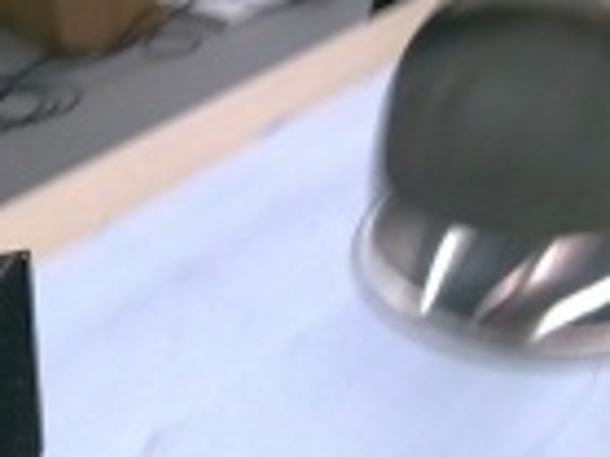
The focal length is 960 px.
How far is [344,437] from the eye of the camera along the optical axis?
32.9 centimetres

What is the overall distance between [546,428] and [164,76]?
189.1cm

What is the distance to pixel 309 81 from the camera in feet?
2.005

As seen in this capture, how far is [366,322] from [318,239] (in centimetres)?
6.4

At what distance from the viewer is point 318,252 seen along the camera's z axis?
425mm

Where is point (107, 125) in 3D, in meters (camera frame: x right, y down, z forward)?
(-0.410, -0.212, 1.956)

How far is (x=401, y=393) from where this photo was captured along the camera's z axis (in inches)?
13.67

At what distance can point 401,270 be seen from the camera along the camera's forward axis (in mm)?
400

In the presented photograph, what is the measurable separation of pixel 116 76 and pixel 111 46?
0.179 m

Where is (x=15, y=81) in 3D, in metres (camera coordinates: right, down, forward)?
(-0.667, -0.337, 2.165)

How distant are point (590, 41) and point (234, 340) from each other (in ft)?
0.555

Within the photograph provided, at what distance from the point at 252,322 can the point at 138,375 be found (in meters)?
0.052

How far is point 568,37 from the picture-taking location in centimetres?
31.5

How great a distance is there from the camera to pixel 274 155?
498 millimetres

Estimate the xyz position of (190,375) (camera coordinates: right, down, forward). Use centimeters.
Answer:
(-4.4, 5.6, 36.0)

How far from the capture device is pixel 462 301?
38.1 cm

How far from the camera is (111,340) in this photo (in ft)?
1.241

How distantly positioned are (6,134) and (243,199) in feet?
5.266
